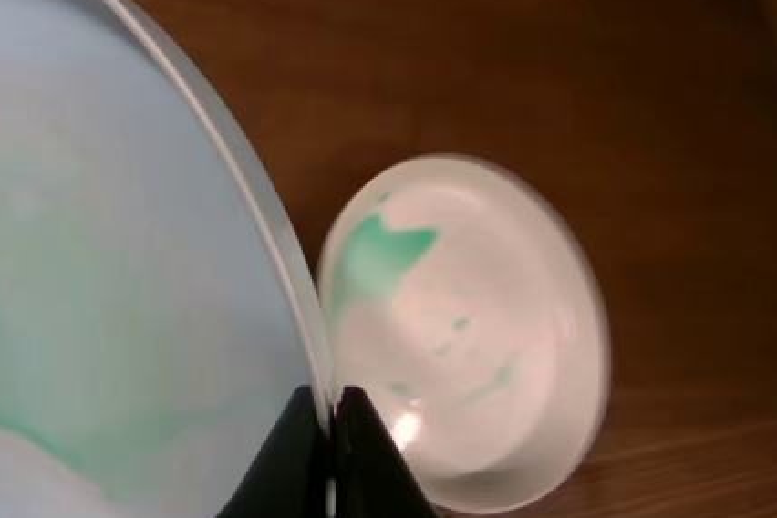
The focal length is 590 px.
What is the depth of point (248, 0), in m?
0.355
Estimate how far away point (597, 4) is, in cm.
49.7
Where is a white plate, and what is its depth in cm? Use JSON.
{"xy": [456, 290], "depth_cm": 33.9}
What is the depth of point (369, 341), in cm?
30.6
